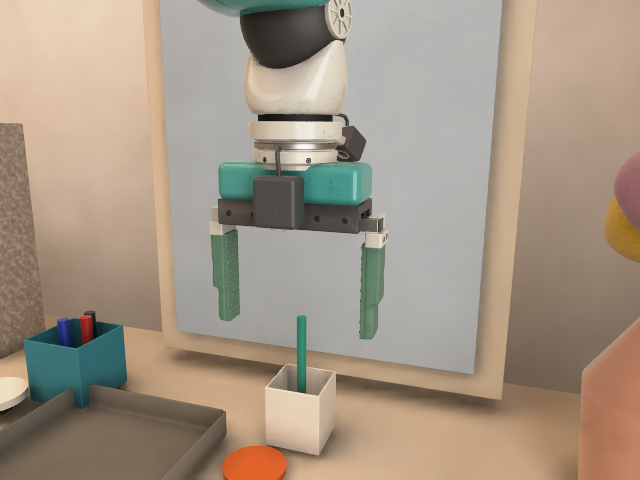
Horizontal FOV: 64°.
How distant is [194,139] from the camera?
2.565ft

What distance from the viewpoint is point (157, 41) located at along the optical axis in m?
0.785

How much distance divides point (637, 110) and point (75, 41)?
1.336m

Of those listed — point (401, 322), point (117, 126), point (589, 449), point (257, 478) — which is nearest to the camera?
point (589, 449)

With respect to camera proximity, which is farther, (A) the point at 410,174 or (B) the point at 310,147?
(A) the point at 410,174

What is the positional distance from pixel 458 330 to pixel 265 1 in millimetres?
534

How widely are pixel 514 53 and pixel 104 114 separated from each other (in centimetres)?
110.4

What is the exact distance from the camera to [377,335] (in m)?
0.752

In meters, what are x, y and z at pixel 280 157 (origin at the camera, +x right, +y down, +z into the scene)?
(-0.028, -0.058, 0.361)

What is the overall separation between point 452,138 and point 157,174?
46.6 centimetres

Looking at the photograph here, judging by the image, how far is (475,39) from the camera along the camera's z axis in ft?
2.077

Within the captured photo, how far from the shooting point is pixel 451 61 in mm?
647

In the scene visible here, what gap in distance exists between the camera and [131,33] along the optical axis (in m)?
1.300

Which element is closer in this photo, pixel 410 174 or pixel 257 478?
pixel 257 478

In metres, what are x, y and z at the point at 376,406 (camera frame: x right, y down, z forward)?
(0.083, 0.245, 0.758)

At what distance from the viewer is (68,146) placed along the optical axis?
143.1 centimetres

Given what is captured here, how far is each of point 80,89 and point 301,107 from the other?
1.248m

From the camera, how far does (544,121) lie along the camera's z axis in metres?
1.046

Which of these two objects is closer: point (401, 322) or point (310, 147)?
point (310, 147)

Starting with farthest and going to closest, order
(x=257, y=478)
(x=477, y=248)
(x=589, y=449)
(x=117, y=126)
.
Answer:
(x=117, y=126) → (x=477, y=248) → (x=257, y=478) → (x=589, y=449)

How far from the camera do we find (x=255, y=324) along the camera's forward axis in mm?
813

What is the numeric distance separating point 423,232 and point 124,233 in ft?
3.282

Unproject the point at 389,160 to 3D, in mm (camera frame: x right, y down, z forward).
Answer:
(94, -107, 696)
